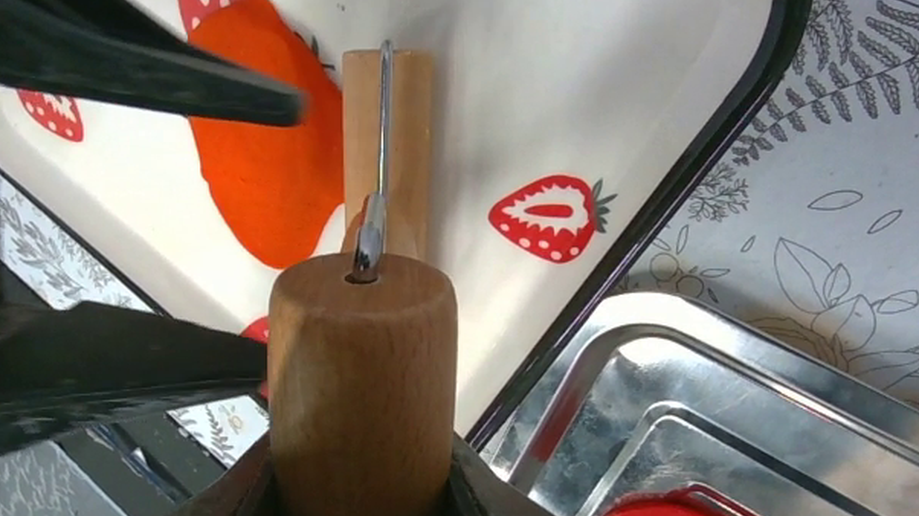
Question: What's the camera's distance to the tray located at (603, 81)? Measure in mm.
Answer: about 205 mm

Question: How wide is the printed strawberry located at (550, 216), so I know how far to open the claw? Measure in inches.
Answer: about 1.2 in

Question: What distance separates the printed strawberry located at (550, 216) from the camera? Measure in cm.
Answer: about 23.0 cm

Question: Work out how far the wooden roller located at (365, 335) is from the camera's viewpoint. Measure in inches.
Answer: about 3.6 in

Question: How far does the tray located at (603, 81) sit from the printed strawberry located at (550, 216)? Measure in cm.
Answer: about 4.6 cm

